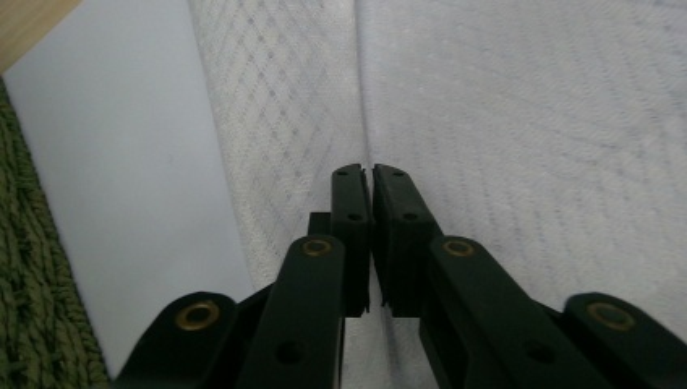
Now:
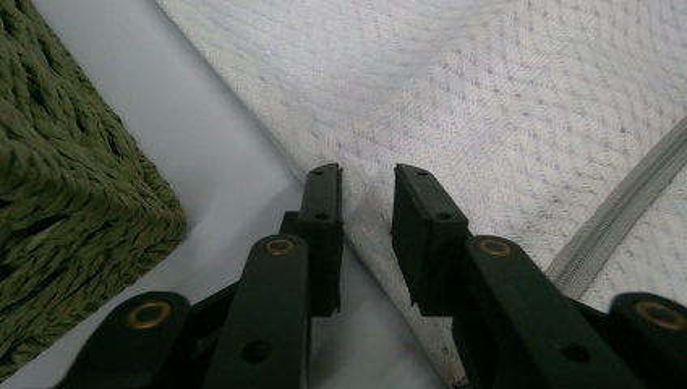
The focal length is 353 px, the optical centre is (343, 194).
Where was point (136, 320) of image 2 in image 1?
on the gripper
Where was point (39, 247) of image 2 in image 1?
on the gripper
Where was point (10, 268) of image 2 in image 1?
on the gripper
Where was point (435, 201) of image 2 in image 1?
on the gripper
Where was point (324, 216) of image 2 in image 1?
on the gripper
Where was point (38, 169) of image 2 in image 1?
on the gripper
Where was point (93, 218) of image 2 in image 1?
on the gripper
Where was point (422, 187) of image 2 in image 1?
on the gripper
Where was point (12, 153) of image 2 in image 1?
on the gripper
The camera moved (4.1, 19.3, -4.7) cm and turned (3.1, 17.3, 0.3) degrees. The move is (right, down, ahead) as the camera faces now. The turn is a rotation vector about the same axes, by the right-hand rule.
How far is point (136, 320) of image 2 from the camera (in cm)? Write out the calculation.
In image 1: it moves with the camera, so can't triangulate
Depth by eye ≈ 5.2 cm
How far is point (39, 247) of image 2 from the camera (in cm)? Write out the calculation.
In image 1: it moves with the camera, so can't triangulate
Depth by eye ≈ 6.7 cm
